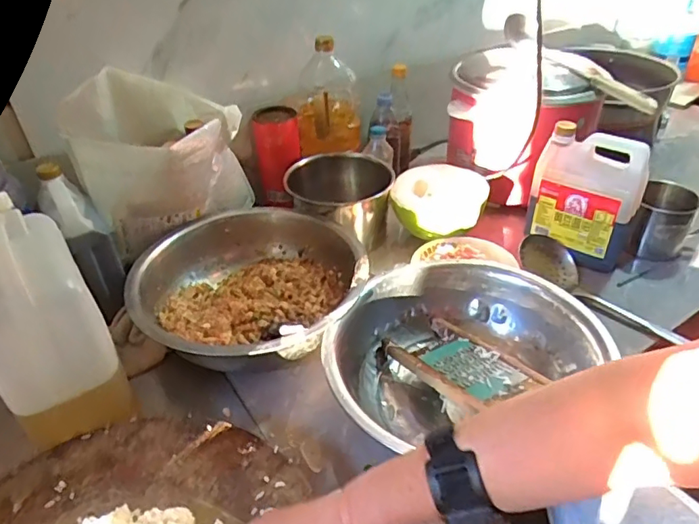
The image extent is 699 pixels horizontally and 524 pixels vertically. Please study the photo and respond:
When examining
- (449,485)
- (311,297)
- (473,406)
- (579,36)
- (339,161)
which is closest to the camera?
(449,485)

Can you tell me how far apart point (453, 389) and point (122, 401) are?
41.3cm

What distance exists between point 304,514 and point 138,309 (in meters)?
0.432

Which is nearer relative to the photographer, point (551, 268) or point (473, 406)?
point (473, 406)

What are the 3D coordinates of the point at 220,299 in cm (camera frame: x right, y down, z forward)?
(-20.2, 5.9, 82.7)

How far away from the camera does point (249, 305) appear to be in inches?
31.22

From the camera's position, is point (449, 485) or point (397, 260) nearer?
point (449, 485)

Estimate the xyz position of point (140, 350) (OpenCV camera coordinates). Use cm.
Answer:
(-30.9, 13.0, 77.8)

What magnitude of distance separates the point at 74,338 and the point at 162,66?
0.588 meters

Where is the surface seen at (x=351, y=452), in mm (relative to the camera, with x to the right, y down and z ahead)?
(2, 241, 665)

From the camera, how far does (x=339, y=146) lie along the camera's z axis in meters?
1.147

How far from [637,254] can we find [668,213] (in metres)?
0.110

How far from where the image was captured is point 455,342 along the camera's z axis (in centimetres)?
70.4

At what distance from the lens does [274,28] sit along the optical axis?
109.0cm

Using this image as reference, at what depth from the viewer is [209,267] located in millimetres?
903

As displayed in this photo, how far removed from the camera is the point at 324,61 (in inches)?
38.27

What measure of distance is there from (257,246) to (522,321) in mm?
473

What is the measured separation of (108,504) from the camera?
54.2cm

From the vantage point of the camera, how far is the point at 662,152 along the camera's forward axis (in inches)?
52.58

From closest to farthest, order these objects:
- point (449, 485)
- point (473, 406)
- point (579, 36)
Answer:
point (449, 485), point (473, 406), point (579, 36)

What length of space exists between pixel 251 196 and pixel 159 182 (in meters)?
0.240

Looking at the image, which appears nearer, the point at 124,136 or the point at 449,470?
the point at 449,470

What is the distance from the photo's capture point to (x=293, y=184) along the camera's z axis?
1.029 meters
